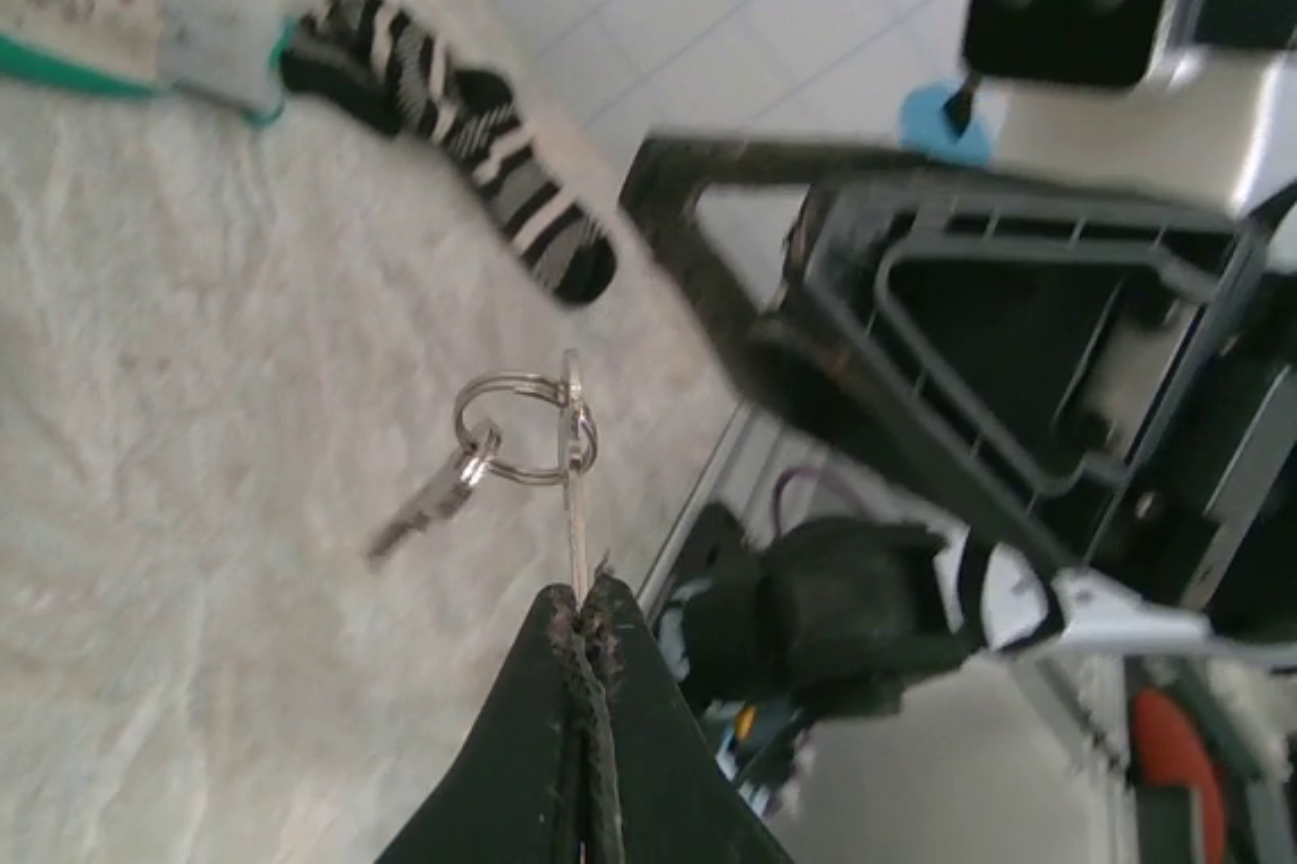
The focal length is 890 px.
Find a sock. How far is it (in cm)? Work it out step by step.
Position in the image: (452, 105)
Opposite edges: (309, 13), (613, 254)
Size in pixels = sqrt((613 - 309)^2 + (254 - 13)^2) = 388 px
Physical size: about 22.8 cm
Distance from the camera = focal length * physical size / size in pixels = 890 * 22.8 / 388 = 52.3 cm
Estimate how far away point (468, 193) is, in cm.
52.4
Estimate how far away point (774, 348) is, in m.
0.173
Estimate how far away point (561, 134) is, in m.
0.617
